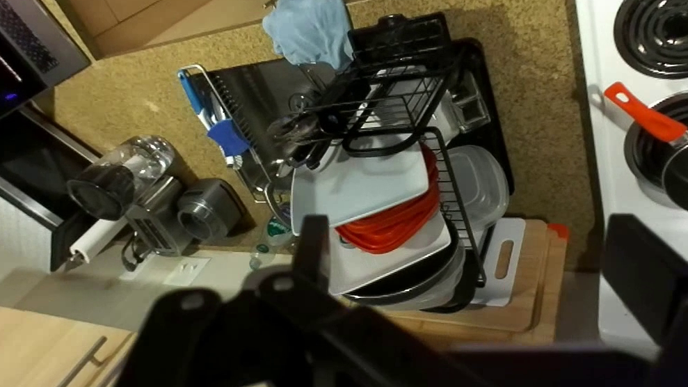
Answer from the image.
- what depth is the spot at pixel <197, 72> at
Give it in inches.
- 51.7 inches.
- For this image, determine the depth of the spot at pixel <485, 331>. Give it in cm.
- 90.8 centimeters.
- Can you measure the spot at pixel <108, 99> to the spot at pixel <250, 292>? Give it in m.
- 1.611 meters.
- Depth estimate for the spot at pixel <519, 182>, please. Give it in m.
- 1.121 meters.
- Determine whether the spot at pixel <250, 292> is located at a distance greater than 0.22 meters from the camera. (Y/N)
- N.
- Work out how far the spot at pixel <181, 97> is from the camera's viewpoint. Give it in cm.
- 140.6 centimeters.
